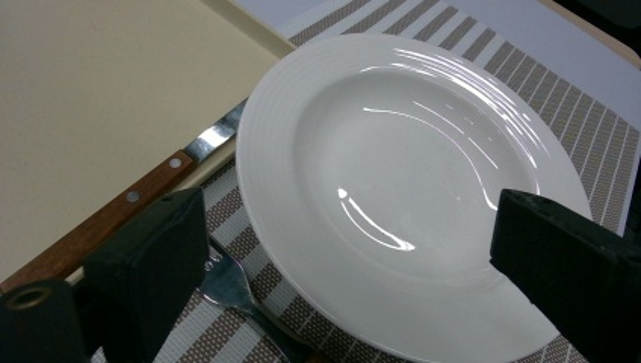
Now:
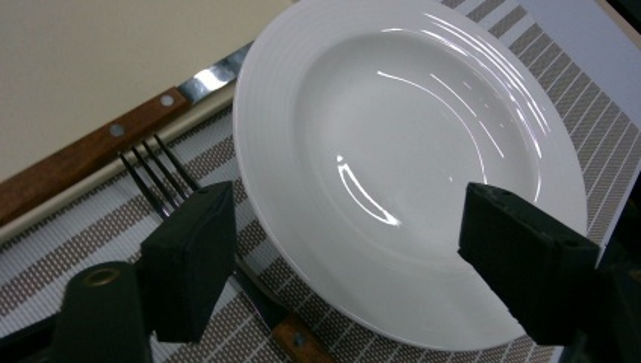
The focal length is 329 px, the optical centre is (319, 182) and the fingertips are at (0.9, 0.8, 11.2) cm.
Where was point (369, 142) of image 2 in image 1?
[367, 173]
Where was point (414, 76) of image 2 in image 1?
[399, 106]
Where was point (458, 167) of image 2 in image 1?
[458, 185]
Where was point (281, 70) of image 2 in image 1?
[276, 119]
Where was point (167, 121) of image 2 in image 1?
[177, 182]
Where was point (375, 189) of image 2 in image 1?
[381, 217]
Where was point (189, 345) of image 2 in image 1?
out of view
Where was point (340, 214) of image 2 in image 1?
[350, 245]
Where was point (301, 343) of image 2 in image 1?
out of view
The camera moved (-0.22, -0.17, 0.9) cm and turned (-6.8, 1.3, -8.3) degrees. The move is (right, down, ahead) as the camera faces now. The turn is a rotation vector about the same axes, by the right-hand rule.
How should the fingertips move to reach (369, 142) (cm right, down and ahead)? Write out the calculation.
Match in image 1: (367, 173)
Lens distortion: small
Without the rotation = (367, 173) rotated by (6.8, -1.3, 8.3) degrees = (363, 140)
Disparity in x = 363 - 369 = -6 px, too small to triangulate
Depth ≈ 19.7 cm
Right of the camera = (x - centre x) * depth / focal length = (369 - 319) * 19.7 / 329 = 3.0 cm
Down from the camera = (y - centre y) * depth / focal length = (142 - 182) * 19.7 / 329 = -2.4 cm
Offset = (right, down, depth) - fingertips = (3.0, -2.4, 19.7) - (0.9, 0.8, 11.2) = (2.1, -3.2, 8.5) cm
Would the fingertips close on that exact spot? no
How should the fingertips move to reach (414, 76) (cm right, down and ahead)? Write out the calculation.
Match in image 1: (399, 106)
Lens distortion: small
Without the rotation = (399, 106) rotated by (6.8, -1.3, 8.3) degrees = (407, 77)
Disparity in x = 407 - 414 = -7 px, too small to triangulate
Depth ≈ 22.1 cm
Right of the camera = (x - centre x) * depth / focal length = (414 - 319) * 22.1 / 329 = 6.4 cm
Down from the camera = (y - centre y) * depth / focal length = (76 - 182) * 22.1 / 329 = -7.1 cm
Offset = (right, down, depth) - fingertips = (6.4, -7.1, 22.1) - (0.9, 0.8, 11.2) = (5.5, -7.9, 10.9) cm
Would the fingertips close on that exact spot? no
